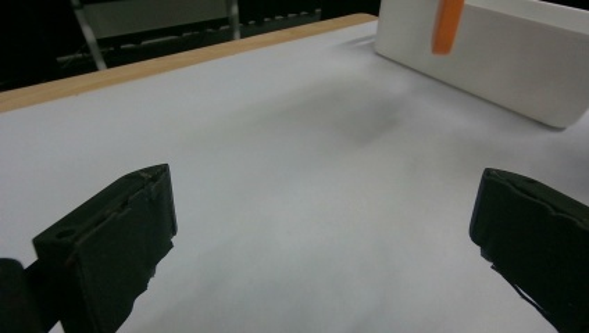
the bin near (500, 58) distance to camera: 33 centimeters
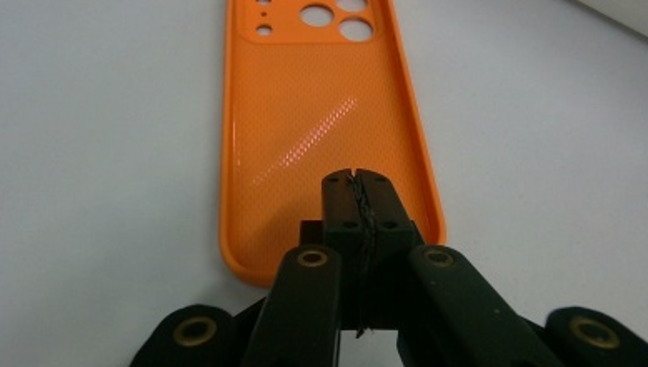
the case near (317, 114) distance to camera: 15 centimeters
